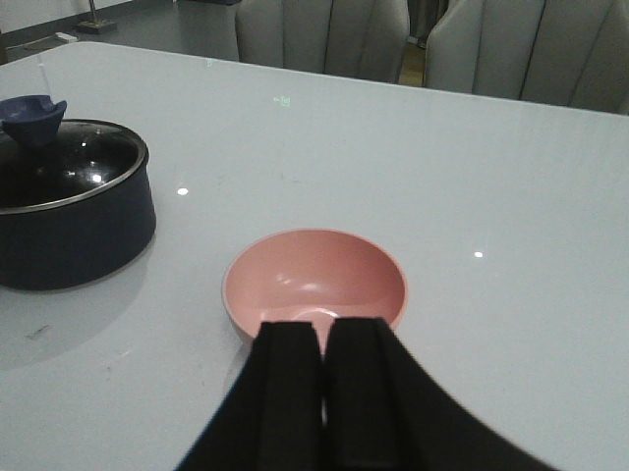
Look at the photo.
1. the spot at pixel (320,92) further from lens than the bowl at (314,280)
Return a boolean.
True
